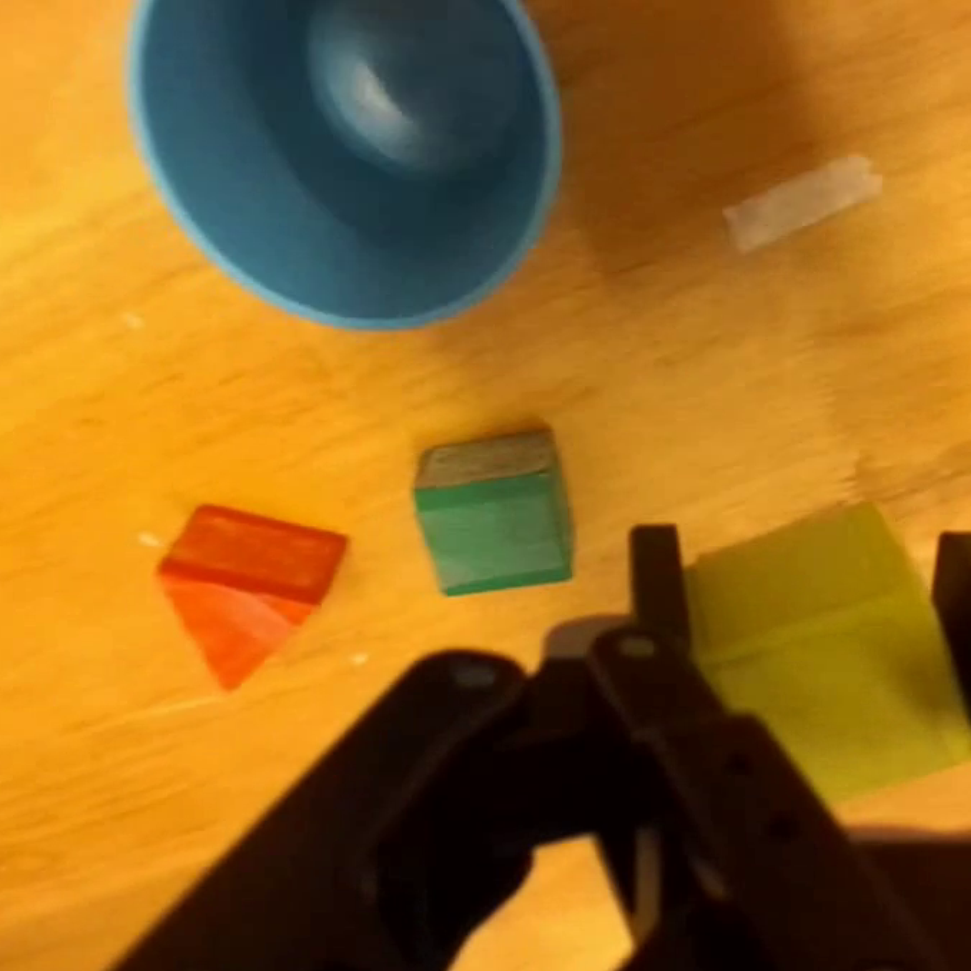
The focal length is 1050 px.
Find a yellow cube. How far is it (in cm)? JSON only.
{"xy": [838, 669], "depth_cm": 14.6}
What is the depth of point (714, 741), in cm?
9.8
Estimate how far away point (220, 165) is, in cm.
21.6
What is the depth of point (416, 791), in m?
0.10
